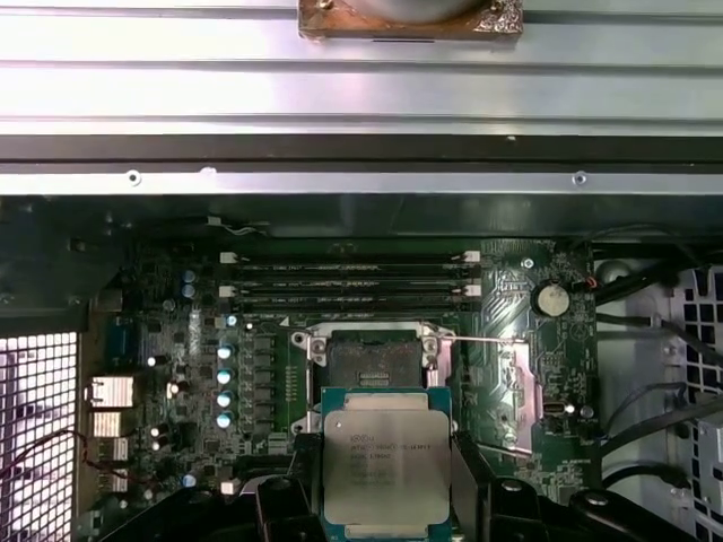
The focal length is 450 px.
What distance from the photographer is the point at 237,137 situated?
0.449ft

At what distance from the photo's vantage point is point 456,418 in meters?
0.278

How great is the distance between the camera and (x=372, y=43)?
0.317 meters

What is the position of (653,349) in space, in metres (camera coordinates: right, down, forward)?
(0.199, 0.050, 0.300)

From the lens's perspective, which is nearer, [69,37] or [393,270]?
[393,270]

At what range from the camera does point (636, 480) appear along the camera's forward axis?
29.3cm

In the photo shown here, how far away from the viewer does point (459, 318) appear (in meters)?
0.285

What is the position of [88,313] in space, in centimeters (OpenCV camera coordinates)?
(-15.3, 2.1, 25.1)

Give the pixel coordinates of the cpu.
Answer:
(385, 459)

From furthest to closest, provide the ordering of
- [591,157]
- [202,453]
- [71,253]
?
[202,453]
[71,253]
[591,157]

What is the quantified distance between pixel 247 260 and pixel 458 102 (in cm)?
18.3

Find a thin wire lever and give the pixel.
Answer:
[487,337]

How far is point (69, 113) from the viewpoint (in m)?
0.307

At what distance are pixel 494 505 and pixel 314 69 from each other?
298mm

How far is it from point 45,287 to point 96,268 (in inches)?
1.22

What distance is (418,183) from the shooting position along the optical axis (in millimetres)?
137

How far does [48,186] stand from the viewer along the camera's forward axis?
0.135 metres

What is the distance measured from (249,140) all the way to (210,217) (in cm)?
11.0

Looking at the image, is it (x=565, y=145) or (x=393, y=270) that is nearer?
(x=565, y=145)
